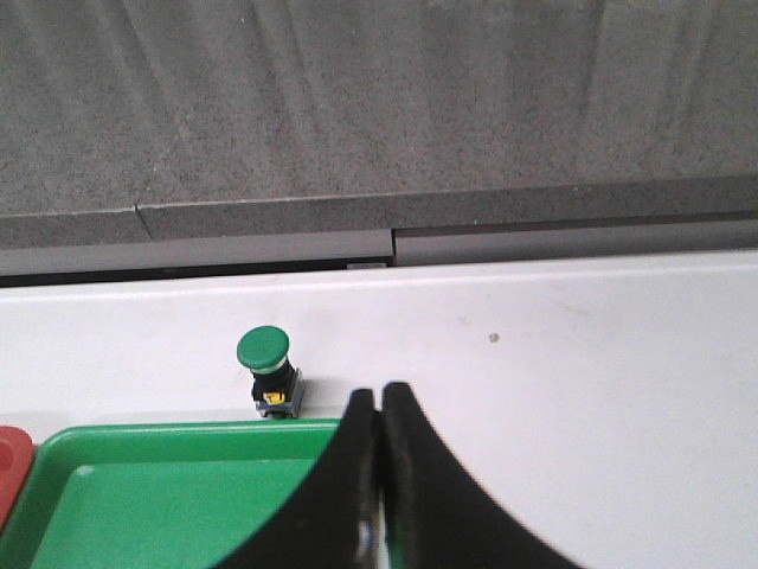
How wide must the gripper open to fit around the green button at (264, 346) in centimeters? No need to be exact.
4 cm
